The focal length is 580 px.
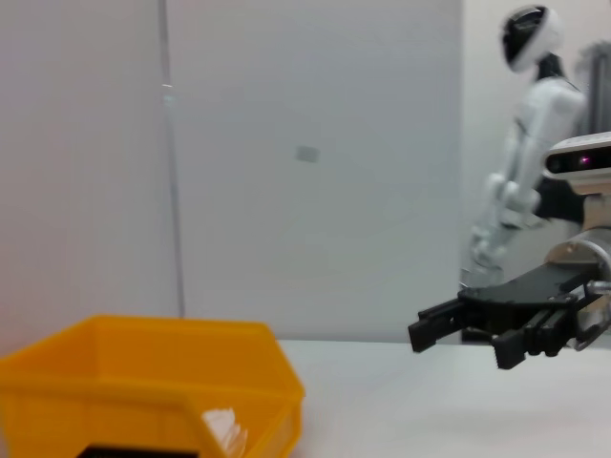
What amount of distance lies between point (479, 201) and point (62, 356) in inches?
86.93

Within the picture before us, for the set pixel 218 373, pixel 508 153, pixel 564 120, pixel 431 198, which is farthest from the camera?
pixel 508 153

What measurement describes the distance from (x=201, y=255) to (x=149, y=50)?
0.963ft

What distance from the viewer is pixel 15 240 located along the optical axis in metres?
0.56

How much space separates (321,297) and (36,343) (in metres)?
0.41

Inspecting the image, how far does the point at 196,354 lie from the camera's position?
0.54 m

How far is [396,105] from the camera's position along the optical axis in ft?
2.51

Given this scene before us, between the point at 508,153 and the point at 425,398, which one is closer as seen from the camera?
the point at 425,398

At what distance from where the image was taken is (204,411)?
53.5cm

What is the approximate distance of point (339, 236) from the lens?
2.654 feet

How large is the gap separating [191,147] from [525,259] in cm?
205.0

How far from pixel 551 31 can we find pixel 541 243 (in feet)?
3.17

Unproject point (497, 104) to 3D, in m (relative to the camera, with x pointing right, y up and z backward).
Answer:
(0.815, 0.522, -2.404)

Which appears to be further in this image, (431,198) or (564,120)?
(564,120)

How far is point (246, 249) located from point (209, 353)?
318 mm

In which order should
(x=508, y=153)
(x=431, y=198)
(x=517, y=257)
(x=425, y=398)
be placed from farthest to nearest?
(x=517, y=257)
(x=508, y=153)
(x=431, y=198)
(x=425, y=398)

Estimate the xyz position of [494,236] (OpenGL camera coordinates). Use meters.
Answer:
(0.617, -0.015, -1.850)

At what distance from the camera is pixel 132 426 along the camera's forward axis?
1.367 ft

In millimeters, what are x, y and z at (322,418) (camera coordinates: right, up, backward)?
(24, -192, -598)

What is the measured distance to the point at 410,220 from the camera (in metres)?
0.79

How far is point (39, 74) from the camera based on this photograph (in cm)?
58.7

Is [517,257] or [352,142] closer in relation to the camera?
[352,142]

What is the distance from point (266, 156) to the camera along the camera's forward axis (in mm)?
812
